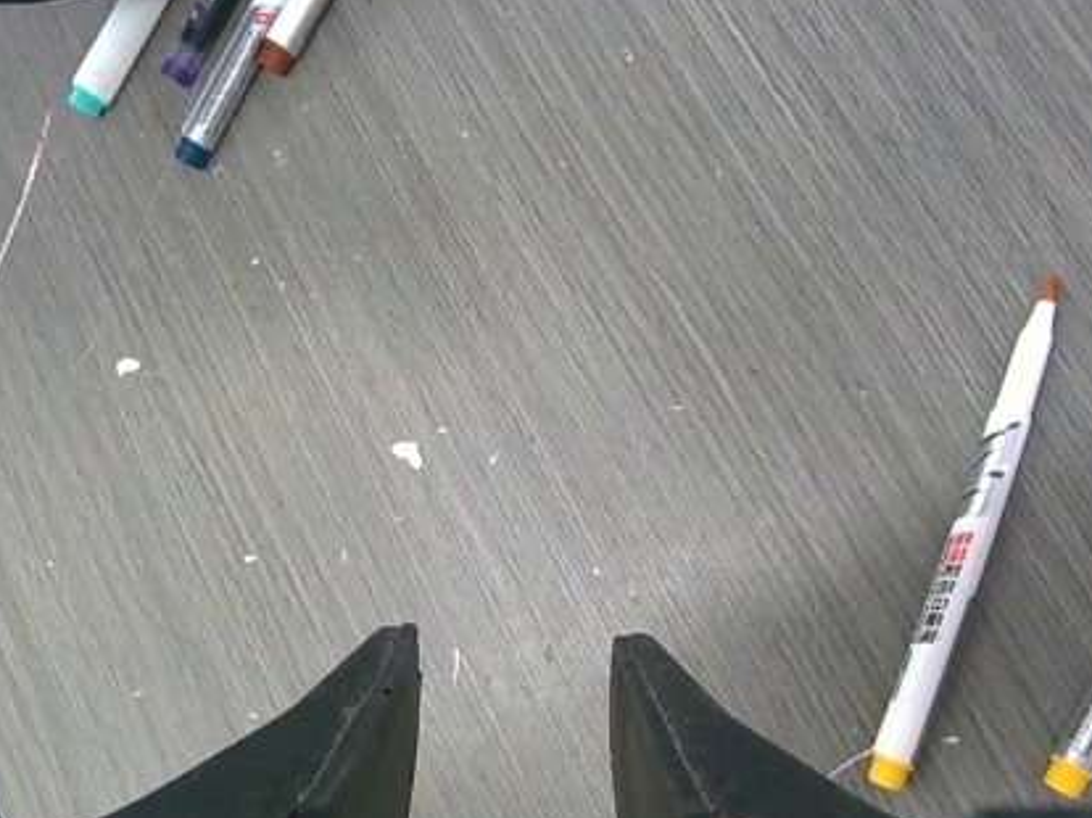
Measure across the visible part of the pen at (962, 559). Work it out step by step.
True size ~ 13.6 cm
Endpoints: (883, 788), (1060, 282)
Size in pixels = sqrt((1060 - 883)**2 + (788 - 282)**2) = 536 px
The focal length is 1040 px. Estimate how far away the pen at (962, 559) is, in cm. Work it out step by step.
Depth = focal length * true size / size in pixels = 1040 * 13.6 / 536 = 26.4 cm
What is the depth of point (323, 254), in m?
0.324
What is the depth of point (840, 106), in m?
0.279
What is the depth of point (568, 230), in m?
0.300
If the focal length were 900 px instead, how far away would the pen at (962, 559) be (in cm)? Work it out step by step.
Depth = focal length * true size / size in pixels = 900 * 13.6 / 536 = 22.8 cm
